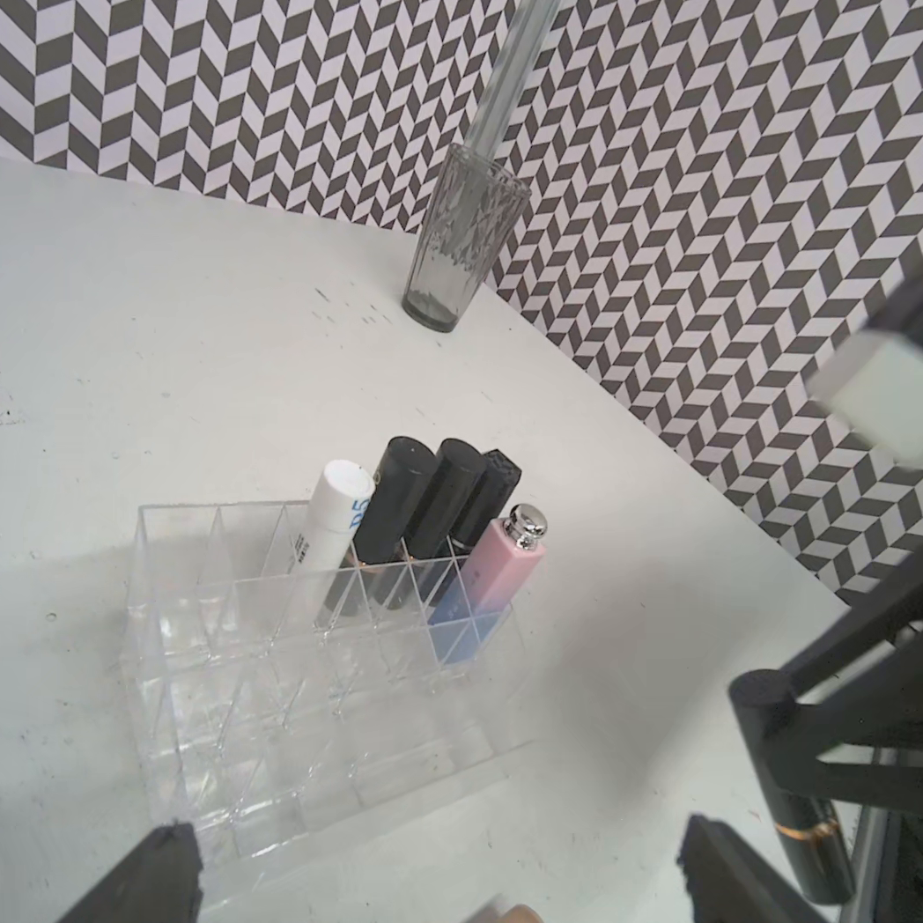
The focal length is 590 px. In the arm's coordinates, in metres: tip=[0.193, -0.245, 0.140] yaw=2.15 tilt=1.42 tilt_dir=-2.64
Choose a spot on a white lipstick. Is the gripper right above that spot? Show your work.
White lipstick: pixel (336, 520)
Where the gripper would land: below the picture
Error right in the picture ≈ -0.010 m
Error up in the picture ≈ 0.124 m
Picture right, in the arm's axes = (cos(yaw), sin(yaw)) = (cos(2.15), sin(2.15)) = (-0.547, 0.837)
Picture up, in the arm's axes = (-sin(yaw), cos(yaw)) = (-0.837, -0.547)
Move = error right × picture right + error up × picture up = -0.010 × (-0.547, 0.837) + 0.124 × (-0.837, -0.547) = (-0.098, -0.076) m
New position = tip + move = (0.193, -0.245) + (-0.098, -0.076) = (0.095, -0.321) m
Distance to move = √((-0.098)² + (-0.076)²) = 0.124 m
Lined up (within 0.02 m)? 0.124 ≥ 0.02, so no
